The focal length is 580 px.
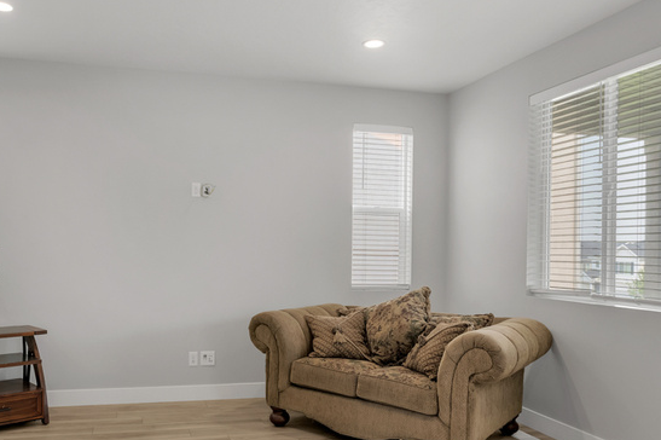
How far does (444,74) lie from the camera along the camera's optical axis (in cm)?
474

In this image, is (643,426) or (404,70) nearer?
(643,426)

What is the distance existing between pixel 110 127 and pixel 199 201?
894mm

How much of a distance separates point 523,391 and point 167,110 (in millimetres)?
3398

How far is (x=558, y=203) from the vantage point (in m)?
4.08

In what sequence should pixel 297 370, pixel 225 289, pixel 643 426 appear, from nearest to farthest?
pixel 643 426
pixel 297 370
pixel 225 289

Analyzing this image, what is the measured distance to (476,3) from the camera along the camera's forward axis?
11.2ft

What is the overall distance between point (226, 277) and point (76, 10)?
2237 mm

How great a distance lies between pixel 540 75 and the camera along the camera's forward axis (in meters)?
4.22

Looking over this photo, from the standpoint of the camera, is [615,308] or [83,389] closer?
[615,308]

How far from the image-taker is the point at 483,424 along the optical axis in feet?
10.9

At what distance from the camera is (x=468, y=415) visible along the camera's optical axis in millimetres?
3224

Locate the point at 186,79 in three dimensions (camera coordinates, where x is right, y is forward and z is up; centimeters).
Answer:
(-117, 459, 112)

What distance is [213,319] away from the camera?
4.56 m

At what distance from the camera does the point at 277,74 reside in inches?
184

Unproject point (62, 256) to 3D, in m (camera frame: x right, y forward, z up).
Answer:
(-2.05, 4.17, -0.28)

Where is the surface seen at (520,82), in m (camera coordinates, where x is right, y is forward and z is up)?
(1.34, 4.42, 0.98)

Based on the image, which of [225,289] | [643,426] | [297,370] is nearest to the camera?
[643,426]

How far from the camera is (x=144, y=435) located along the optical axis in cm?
354

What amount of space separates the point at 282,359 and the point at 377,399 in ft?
2.53

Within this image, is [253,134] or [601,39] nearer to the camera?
[601,39]

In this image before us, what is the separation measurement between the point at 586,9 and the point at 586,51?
1.18ft

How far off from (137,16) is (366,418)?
9.25 ft
